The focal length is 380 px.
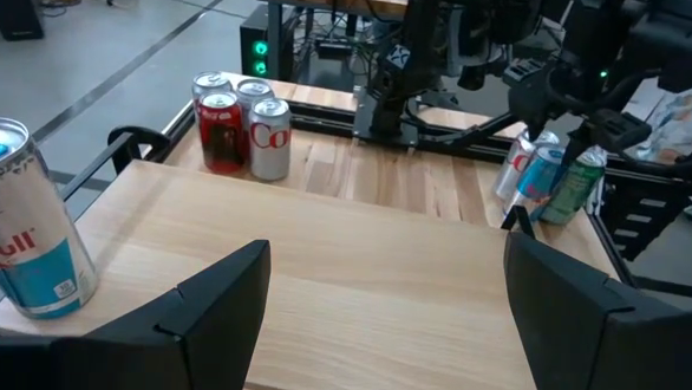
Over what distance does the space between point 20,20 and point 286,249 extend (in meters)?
3.532

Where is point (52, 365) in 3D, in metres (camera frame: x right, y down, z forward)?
(-0.027, 0.016, 0.035)

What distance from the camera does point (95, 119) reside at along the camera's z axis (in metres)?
2.131

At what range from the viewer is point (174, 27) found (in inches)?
125.88

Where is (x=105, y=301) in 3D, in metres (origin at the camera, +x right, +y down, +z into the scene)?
(-0.183, 0.081, 0.284)

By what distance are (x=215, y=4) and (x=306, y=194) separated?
13.160 ft

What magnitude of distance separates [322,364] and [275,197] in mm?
177

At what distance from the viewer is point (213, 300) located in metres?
0.068

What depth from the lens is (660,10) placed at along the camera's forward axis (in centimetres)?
37.4

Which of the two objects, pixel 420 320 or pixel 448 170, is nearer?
pixel 420 320

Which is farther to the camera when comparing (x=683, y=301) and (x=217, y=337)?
(x=683, y=301)

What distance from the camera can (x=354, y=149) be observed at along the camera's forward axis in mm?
728

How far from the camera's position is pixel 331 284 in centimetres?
32.4

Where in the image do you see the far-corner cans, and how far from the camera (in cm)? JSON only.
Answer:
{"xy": [235, 124], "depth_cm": 57.5}

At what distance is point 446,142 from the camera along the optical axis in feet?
2.442

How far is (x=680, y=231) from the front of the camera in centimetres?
215.5

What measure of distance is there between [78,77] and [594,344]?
3087mm

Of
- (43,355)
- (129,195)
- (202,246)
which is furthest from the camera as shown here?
(129,195)
